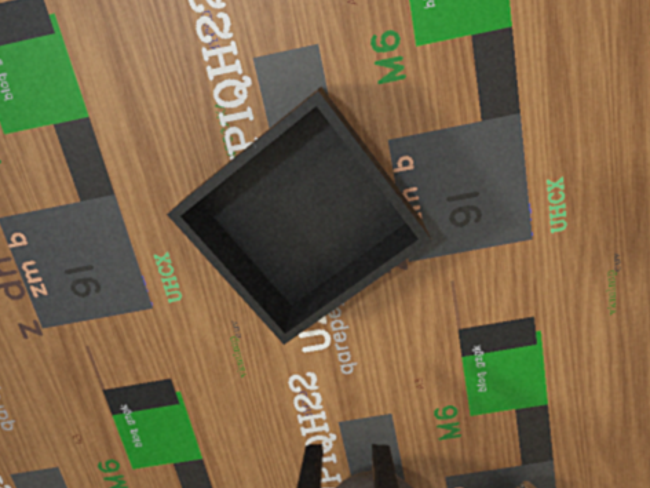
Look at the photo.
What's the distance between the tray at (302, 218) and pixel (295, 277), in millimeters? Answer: 35mm
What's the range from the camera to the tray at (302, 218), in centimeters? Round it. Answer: 31cm
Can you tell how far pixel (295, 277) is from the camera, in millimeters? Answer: 319mm
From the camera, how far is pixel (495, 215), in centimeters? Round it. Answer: 31cm
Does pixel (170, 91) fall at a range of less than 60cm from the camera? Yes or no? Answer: Yes
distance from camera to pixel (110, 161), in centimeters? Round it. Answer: 30cm
